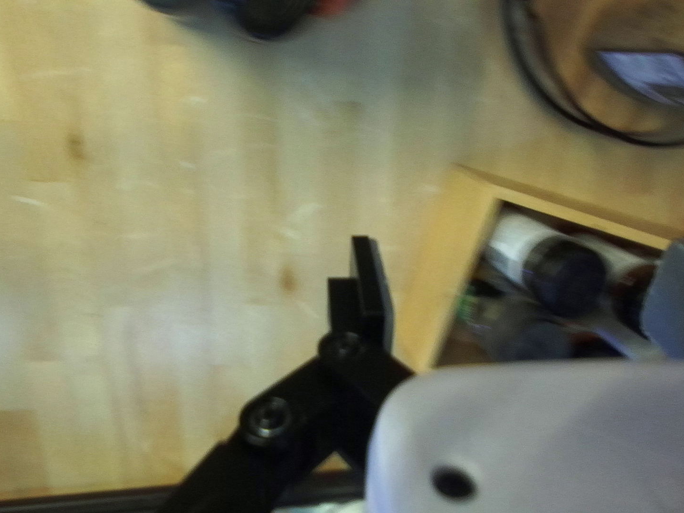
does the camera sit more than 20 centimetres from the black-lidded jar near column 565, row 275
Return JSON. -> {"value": true}
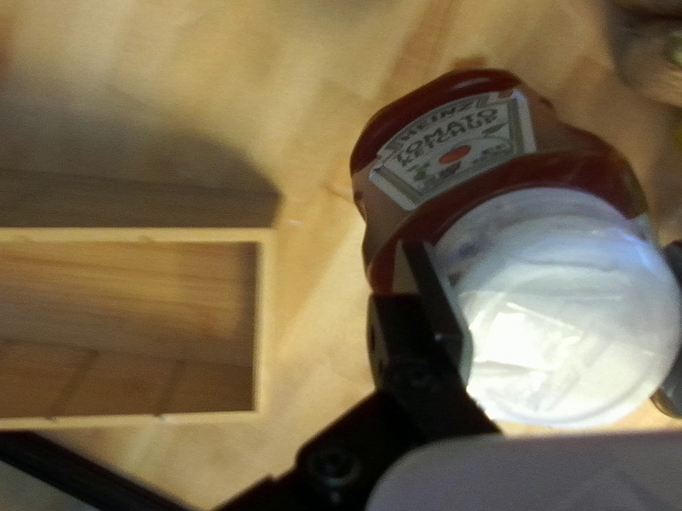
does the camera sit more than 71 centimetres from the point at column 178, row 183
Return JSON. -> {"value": false}
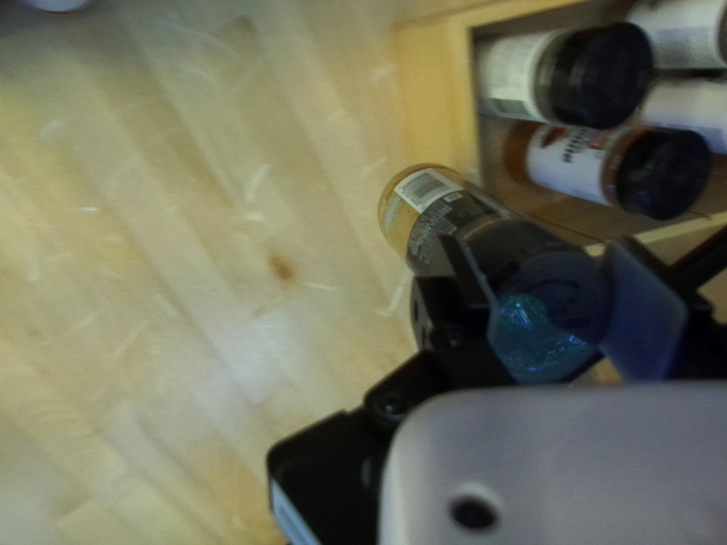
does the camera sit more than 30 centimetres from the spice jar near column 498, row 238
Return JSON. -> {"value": false}
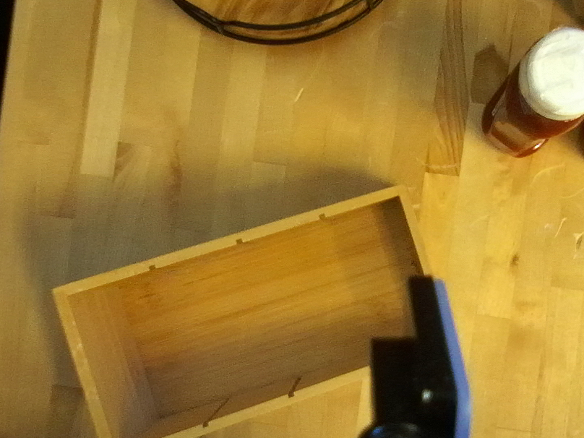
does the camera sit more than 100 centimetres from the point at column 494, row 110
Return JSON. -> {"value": false}
